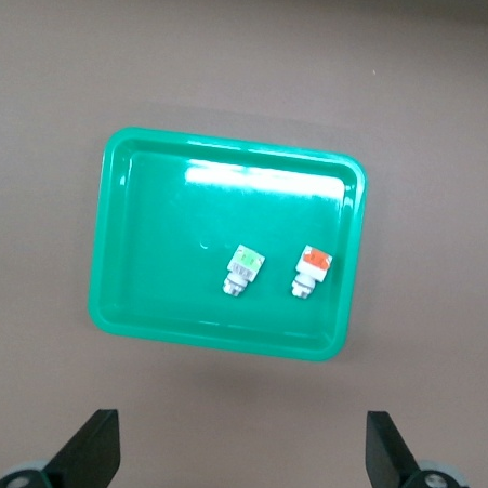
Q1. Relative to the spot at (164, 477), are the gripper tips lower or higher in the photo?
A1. higher

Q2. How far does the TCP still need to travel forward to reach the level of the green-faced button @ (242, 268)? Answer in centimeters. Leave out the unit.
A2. 36.7

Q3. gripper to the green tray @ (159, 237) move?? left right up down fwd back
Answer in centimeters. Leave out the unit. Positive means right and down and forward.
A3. [-13.8, -6.0, +39.8]

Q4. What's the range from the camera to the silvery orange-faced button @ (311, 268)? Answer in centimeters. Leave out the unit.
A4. 52.6

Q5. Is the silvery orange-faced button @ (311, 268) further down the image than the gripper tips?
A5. no

